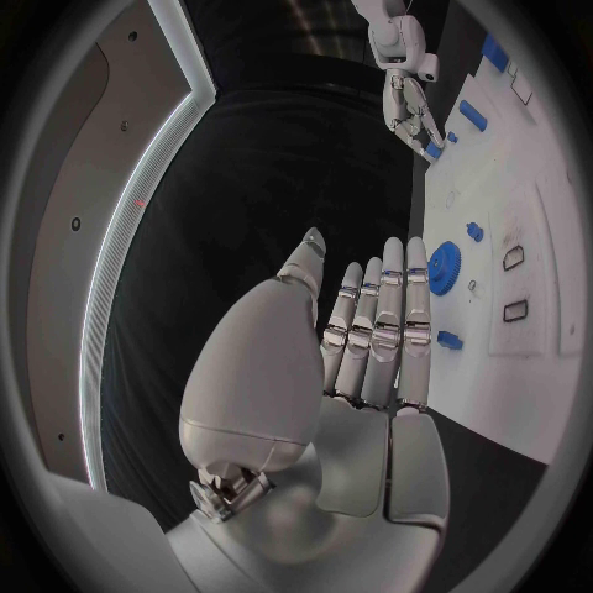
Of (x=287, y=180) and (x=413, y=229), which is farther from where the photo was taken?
(x=287, y=180)

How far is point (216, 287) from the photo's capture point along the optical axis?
68.6cm

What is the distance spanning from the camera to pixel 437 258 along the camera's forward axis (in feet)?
0.574

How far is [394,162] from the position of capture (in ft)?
2.284

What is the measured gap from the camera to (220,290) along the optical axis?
26.86 inches

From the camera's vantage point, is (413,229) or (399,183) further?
(399,183)

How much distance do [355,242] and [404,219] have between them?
28.1 cm

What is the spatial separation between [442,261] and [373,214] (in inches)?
23.58

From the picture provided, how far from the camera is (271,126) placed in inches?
31.29

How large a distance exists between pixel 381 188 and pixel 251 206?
2.053ft

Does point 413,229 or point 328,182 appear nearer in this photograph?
point 413,229

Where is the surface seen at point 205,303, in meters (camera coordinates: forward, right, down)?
(0.678, -0.414, 0.024)

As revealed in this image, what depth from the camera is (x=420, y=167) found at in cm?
30.9

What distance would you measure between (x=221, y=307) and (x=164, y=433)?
2.075 feet

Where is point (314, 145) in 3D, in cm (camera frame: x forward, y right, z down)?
(74.7, 8.0, -63.7)

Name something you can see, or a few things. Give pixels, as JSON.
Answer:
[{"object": "board", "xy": [519, 372]}]

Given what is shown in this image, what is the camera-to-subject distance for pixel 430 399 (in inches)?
5.82

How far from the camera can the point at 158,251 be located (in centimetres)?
74.9
